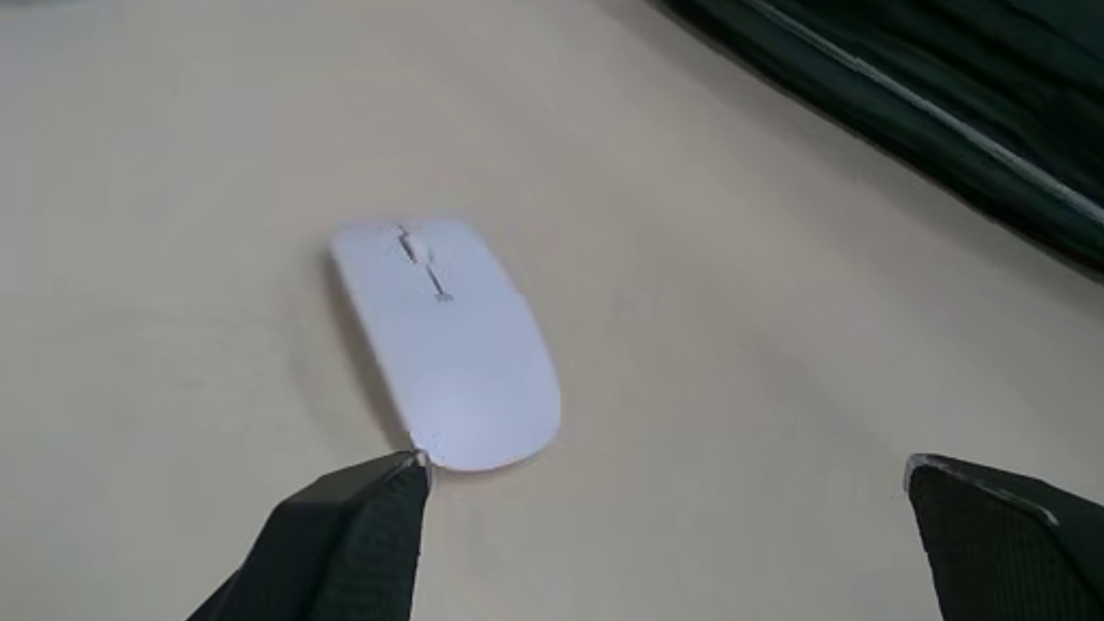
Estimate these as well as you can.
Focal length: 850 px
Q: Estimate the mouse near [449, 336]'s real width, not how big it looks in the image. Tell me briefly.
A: Looks like 2.2 inches.
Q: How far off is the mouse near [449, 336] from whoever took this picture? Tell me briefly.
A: About 10.9 inches.
